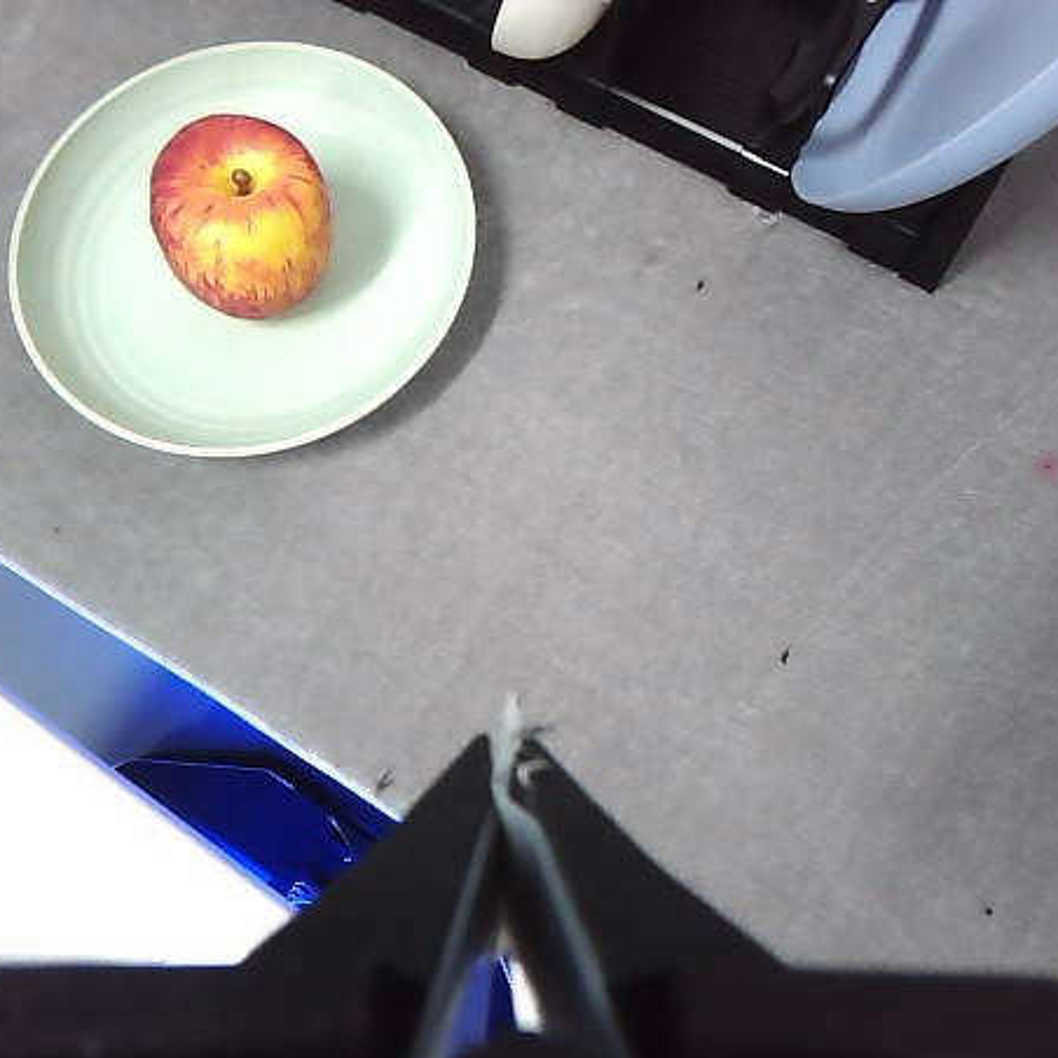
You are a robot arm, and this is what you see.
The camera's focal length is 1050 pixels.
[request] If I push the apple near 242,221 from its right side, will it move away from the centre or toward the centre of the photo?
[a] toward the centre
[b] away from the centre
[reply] b
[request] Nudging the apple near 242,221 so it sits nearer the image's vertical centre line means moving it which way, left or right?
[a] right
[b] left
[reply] a
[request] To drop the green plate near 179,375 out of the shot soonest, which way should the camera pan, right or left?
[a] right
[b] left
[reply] a
